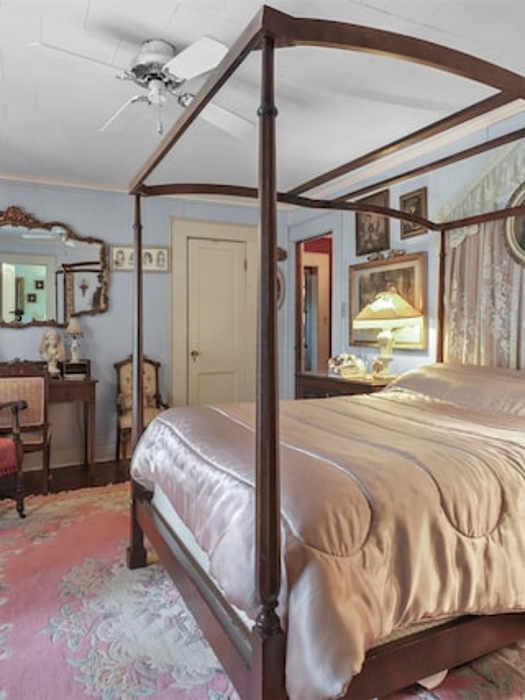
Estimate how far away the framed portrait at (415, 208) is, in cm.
376.8
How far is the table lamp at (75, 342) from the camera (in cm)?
442.2
